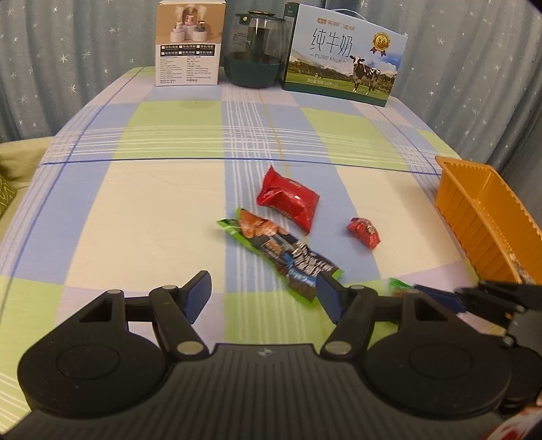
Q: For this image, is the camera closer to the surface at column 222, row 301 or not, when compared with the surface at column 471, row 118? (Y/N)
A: Y
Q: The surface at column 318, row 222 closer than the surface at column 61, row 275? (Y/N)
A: N
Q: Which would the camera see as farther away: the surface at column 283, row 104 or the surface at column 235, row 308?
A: the surface at column 283, row 104
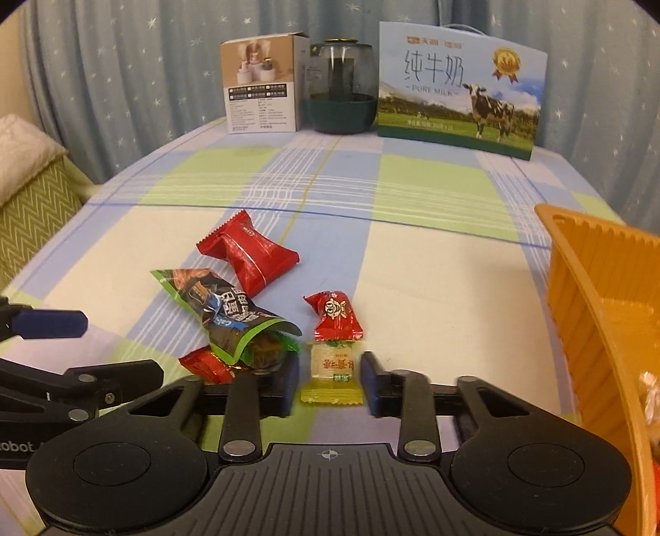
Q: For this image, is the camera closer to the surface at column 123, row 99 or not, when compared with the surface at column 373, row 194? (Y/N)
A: N
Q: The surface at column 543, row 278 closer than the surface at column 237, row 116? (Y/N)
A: Y
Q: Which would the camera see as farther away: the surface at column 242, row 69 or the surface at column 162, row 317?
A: the surface at column 242, row 69
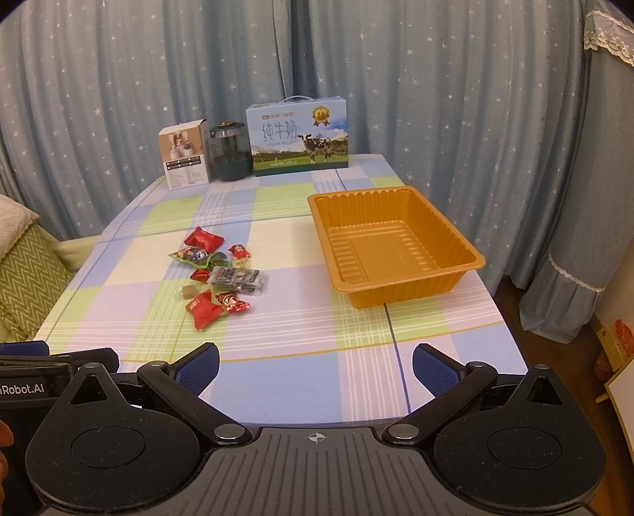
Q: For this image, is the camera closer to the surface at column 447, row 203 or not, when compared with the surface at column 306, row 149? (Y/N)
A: N
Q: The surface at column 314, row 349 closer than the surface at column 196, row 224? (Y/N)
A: Y
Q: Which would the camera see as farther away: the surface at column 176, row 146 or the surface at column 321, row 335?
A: the surface at column 176, row 146
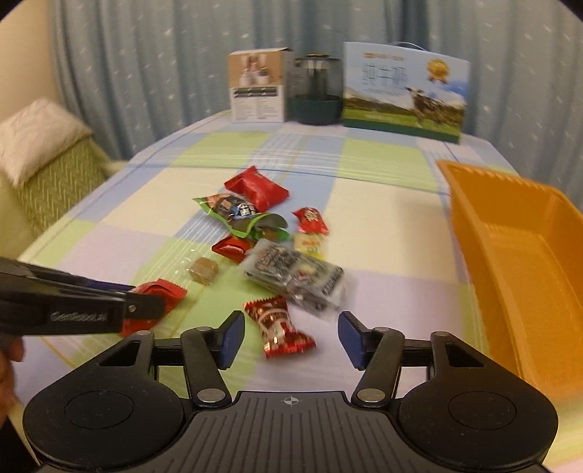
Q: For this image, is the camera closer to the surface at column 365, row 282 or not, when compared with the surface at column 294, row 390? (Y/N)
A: N
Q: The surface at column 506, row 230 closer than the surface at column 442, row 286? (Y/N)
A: N
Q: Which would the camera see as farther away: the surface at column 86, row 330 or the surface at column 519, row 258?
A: the surface at column 519, row 258
